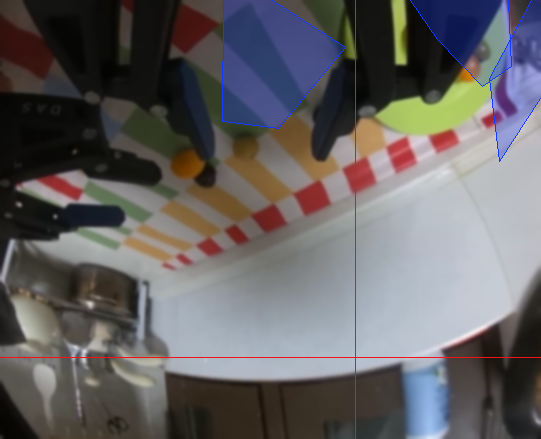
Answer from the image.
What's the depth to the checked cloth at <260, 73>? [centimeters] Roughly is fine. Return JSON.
{"estimate_cm": 17}
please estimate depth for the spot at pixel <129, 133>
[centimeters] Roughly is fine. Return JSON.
{"estimate_cm": 20}
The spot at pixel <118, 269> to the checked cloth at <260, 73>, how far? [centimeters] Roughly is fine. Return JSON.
{"estimate_cm": 55}
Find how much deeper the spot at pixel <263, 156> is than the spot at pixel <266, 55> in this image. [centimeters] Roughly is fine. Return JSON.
{"estimate_cm": 10}
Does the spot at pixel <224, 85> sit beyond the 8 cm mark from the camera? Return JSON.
{"estimate": true}
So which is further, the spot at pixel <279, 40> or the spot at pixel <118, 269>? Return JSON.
{"estimate": "spot at pixel <118, 269>"}
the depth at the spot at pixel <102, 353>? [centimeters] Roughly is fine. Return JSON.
{"estimate_cm": 39}
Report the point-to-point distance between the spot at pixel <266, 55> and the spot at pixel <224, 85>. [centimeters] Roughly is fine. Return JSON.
{"estimate_cm": 5}
